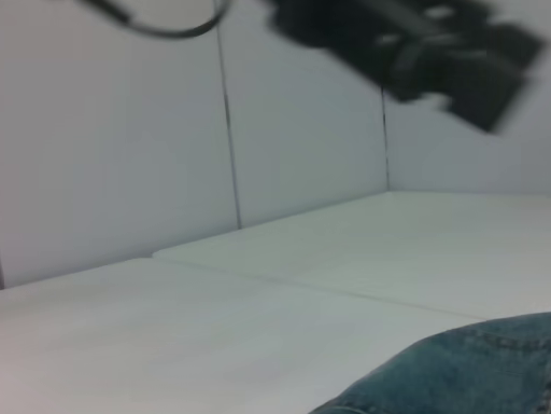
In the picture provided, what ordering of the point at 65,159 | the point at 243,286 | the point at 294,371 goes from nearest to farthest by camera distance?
the point at 294,371, the point at 243,286, the point at 65,159

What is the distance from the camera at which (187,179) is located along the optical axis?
1.02 m

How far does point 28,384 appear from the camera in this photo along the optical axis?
20.07 inches

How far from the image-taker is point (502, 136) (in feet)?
3.80

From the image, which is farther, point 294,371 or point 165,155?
point 165,155

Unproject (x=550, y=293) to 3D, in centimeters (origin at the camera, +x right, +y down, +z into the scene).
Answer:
(25.3, 8.0, 60.0)

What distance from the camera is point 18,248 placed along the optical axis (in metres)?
0.86

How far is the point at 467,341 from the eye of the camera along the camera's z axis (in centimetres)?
36.5

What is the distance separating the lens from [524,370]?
32.8cm

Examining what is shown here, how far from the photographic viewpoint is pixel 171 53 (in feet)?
3.25

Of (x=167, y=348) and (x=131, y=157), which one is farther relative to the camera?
(x=131, y=157)

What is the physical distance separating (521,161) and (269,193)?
0.44 m

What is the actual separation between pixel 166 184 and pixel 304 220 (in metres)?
0.26

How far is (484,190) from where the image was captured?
1.20 meters

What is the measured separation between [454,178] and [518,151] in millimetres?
135

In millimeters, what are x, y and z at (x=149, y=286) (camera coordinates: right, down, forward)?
(-151, 95, 780)

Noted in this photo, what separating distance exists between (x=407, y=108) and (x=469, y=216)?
354mm

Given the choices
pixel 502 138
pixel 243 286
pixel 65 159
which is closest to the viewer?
pixel 243 286

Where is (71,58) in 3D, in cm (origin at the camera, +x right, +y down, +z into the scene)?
(-27.4, -19.9, 89.1)

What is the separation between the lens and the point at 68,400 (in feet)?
1.54

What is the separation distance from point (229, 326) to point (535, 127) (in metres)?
0.74

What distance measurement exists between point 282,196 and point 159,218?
251 mm

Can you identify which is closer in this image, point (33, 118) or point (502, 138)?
point (33, 118)
